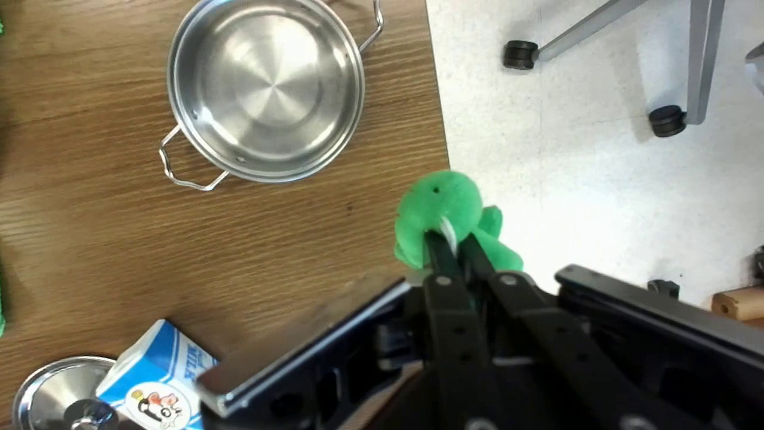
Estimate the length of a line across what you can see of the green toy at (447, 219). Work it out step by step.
Physical size ~ 4.4 cm
Edge pixels: (395, 219), (502, 221)
Size in pixels = sqrt((502 - 395)**2 + (221 - 219)**2) = 107 px
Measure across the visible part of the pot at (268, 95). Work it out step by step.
Physical size ~ 10.1 cm
Edge pixels: (168, 95), (364, 95)
Size in pixels = 364 - 168 = 196 px
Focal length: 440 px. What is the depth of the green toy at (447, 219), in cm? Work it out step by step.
Distance from the camera = focal length * physical size / size in pixels = 440 * 4.4 / 107 = 18.1 cm
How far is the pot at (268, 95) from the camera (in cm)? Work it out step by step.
Distance from the camera = focal length * physical size / size in pixels = 440 * 10.1 / 196 = 22.7 cm
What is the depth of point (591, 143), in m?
1.00
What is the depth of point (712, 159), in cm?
104.1
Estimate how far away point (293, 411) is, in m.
0.09
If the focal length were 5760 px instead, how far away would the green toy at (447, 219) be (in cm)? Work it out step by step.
Distance from the camera = focal length * physical size / size in pixels = 5760 * 4.4 / 107 = 236.9 cm
